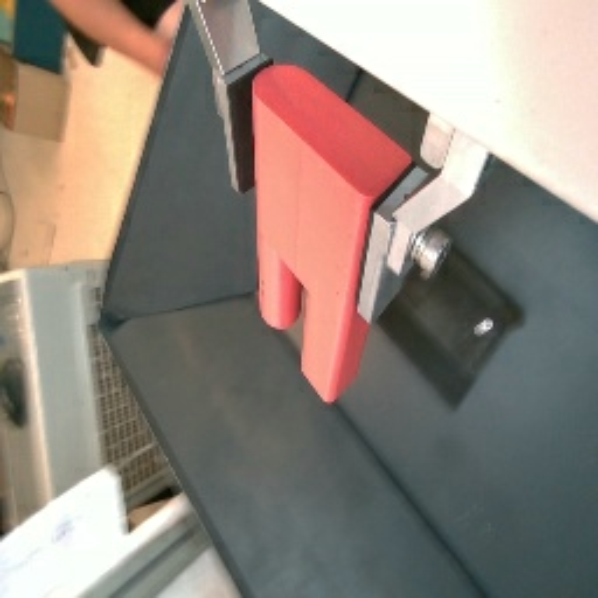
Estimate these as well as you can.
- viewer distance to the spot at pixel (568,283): 369 millimetres.
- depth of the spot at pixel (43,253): 2265 millimetres.
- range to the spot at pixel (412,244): 102 millimetres.
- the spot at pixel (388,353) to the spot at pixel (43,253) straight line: 2475 millimetres.
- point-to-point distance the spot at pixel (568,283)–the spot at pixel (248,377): 396 millimetres.
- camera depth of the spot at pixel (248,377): 533 millimetres.
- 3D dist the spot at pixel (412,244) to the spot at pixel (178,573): 514 millimetres.
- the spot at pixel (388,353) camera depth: 475 millimetres.
